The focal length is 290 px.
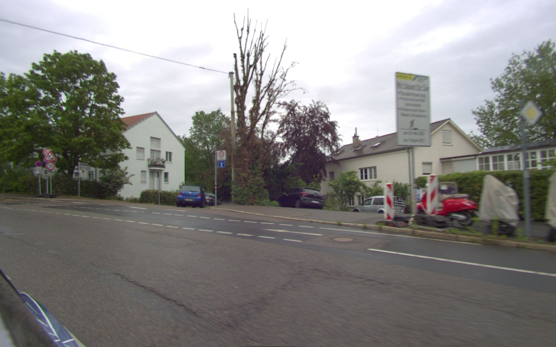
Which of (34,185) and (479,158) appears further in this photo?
(34,185)

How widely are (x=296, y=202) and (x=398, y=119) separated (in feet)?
36.7

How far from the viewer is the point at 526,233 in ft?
21.7

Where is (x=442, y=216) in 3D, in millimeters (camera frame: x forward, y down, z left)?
(7896, 1172, -4627)

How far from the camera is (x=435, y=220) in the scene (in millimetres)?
7391

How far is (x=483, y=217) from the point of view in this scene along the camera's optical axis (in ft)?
22.5

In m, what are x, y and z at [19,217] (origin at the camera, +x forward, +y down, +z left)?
(11.66, 1.76, 10.25)

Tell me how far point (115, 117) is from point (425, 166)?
94.2 feet

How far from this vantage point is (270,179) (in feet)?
71.3

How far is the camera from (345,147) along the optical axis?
38640 millimetres

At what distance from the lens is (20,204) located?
1827cm

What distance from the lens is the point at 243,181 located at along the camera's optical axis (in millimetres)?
18433

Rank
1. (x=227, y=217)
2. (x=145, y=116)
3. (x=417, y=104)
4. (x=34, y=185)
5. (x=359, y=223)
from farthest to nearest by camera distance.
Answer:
1. (x=145, y=116)
2. (x=34, y=185)
3. (x=227, y=217)
4. (x=359, y=223)
5. (x=417, y=104)

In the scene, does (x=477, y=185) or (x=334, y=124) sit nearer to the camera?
(x=477, y=185)

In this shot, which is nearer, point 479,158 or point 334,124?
point 479,158

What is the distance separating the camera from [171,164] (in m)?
38.6

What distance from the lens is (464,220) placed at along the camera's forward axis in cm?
745

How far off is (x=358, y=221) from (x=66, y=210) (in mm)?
13845

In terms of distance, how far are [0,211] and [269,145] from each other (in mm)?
14377

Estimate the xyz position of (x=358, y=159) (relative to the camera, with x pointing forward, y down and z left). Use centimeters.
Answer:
(2972, -127, -878)

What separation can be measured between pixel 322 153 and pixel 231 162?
39.4 ft

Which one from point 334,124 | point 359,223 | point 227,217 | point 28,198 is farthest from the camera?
point 334,124

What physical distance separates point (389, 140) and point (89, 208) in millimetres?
26796
